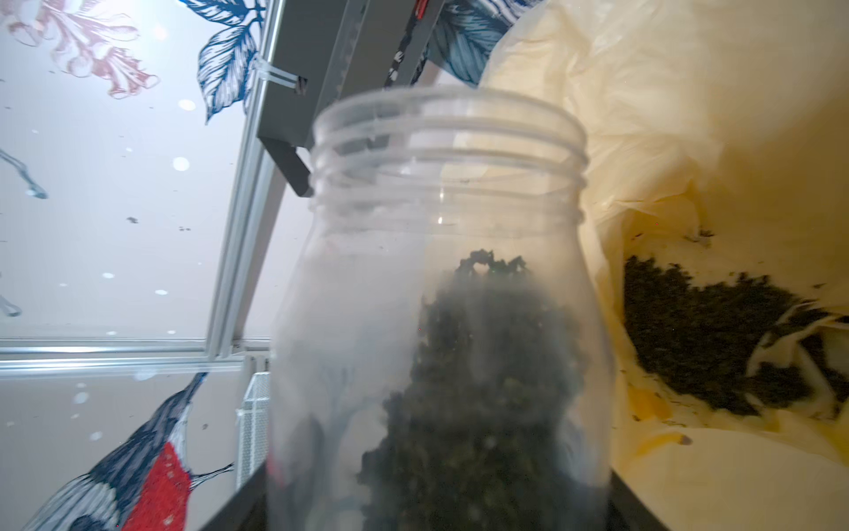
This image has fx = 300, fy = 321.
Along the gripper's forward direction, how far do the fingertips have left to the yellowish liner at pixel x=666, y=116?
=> ~6.5 inches
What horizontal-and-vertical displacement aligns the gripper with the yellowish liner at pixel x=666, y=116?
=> 6.7 inches right, then 3.1 inches up
